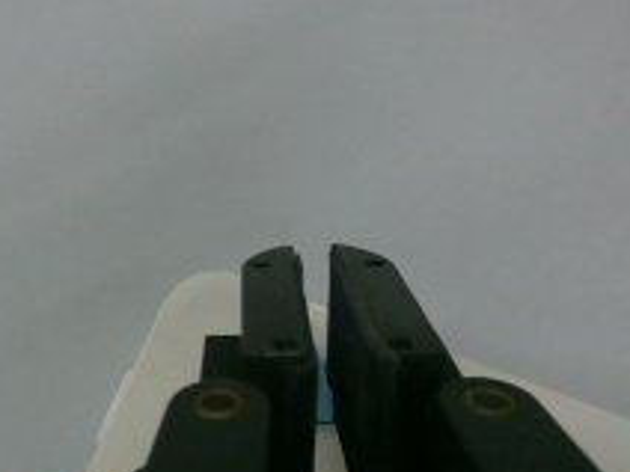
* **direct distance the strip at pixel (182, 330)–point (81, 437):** 48 millimetres
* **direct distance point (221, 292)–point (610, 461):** 78 millimetres
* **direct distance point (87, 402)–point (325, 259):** 69 millimetres
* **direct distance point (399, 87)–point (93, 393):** 113 millimetres
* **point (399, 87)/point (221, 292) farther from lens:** point (399, 87)
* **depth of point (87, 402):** 155 millimetres
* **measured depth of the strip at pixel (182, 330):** 129 millimetres
